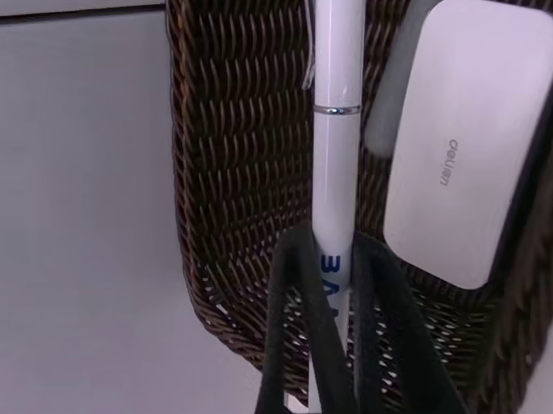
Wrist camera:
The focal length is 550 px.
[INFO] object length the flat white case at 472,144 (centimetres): 12.2
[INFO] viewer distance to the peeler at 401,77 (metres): 0.251
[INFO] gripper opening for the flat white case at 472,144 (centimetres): 5.9
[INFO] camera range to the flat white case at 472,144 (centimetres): 23.2
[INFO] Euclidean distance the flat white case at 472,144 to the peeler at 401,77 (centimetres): 4.8
